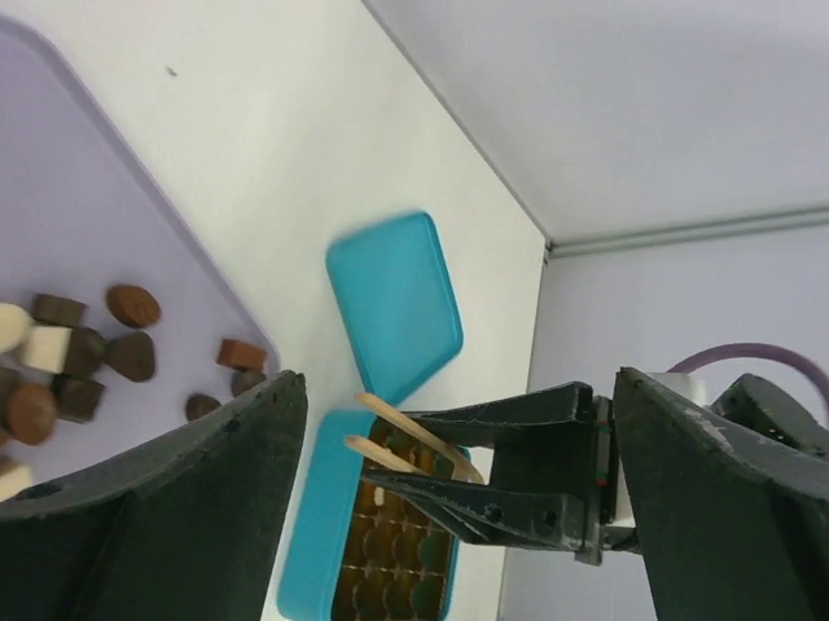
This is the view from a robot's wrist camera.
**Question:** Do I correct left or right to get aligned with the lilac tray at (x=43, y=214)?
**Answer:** left

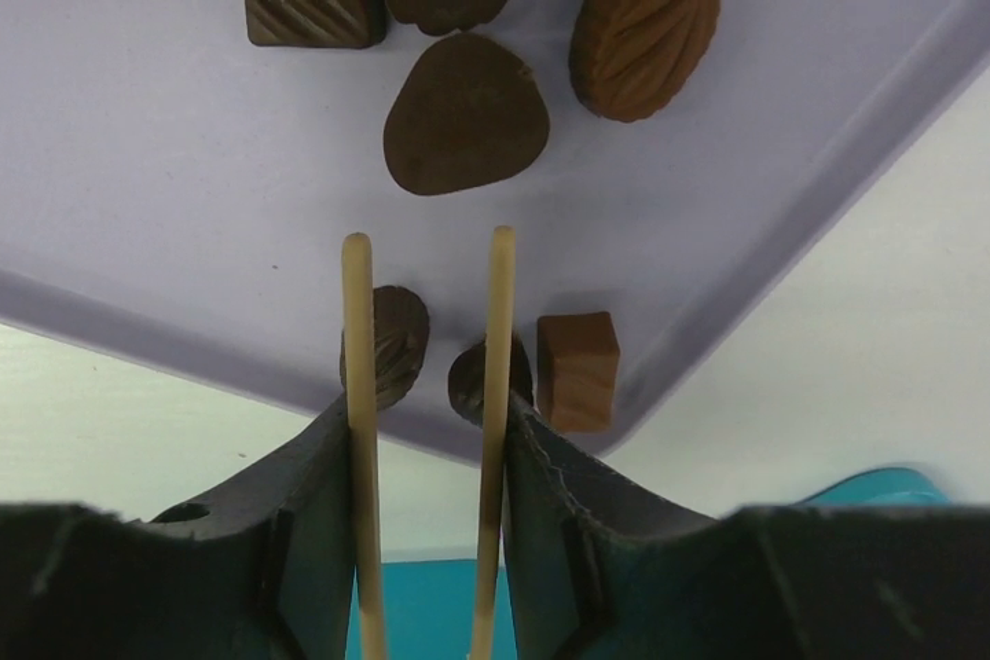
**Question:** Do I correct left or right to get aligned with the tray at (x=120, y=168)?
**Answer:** left

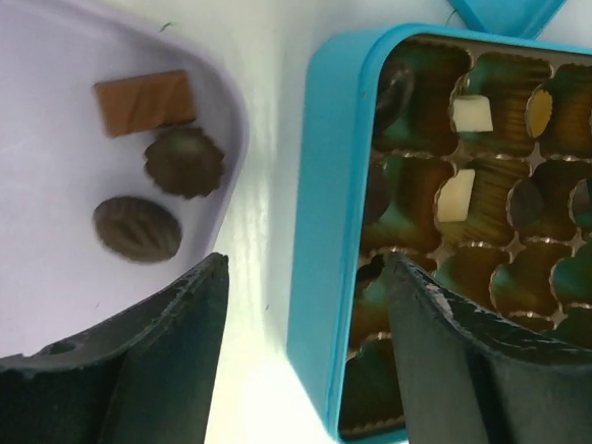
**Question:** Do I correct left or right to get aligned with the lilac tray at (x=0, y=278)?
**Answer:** left

